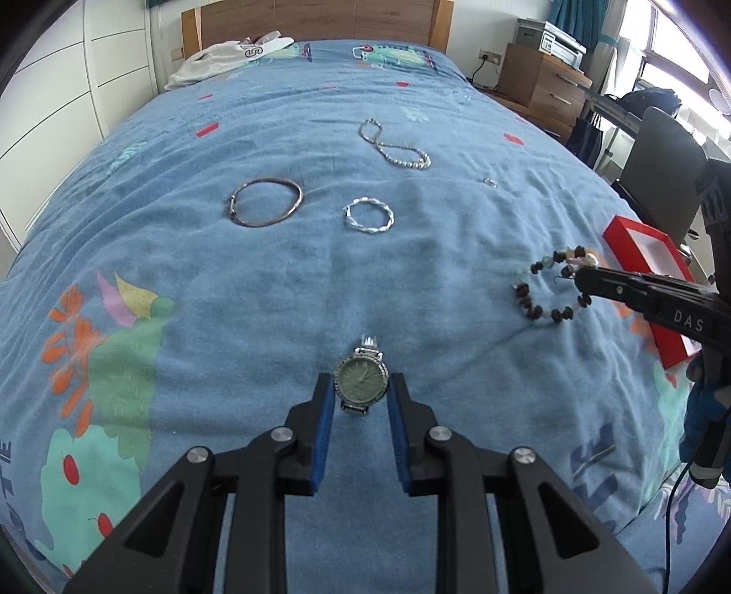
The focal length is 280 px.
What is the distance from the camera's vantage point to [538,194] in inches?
11.11

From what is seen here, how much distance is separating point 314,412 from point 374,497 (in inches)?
2.92

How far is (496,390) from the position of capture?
15.3cm

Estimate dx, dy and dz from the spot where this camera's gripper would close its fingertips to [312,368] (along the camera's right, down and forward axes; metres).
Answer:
(-0.028, 0.000, 0.027)

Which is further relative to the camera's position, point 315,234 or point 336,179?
point 336,179

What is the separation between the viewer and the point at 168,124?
38.1 centimetres

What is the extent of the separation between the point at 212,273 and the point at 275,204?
0.086m

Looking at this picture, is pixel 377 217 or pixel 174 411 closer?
pixel 174 411

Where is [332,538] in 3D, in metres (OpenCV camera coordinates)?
(-0.015, 0.115, 0.104)

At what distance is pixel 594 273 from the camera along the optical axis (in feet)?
0.463

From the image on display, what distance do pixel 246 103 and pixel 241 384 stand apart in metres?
0.547

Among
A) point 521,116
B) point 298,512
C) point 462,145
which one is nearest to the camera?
point 298,512

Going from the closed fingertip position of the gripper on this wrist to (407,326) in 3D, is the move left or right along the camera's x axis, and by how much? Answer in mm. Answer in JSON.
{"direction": "right", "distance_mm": 28}

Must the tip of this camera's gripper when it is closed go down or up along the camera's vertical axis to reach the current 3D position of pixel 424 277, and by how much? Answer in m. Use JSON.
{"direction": "up", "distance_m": 0.056}

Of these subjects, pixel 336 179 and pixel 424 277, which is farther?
pixel 336 179

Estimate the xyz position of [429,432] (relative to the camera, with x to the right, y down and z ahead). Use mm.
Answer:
(20, 37, 76)

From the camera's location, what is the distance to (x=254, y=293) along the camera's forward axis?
0.177 m

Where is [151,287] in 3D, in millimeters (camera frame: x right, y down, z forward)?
(-161, -16, 171)

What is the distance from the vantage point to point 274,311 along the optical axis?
0.172m

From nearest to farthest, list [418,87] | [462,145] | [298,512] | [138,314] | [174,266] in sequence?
1. [298,512]
2. [138,314]
3. [174,266]
4. [462,145]
5. [418,87]

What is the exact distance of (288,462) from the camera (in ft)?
0.223

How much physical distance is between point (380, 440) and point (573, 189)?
0.452 m

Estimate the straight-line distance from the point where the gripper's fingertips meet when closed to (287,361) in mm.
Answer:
51

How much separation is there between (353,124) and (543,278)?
0.315 m

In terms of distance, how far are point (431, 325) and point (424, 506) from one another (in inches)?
4.29

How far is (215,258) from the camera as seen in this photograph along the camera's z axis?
0.620 feet

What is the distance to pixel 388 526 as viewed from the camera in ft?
0.359
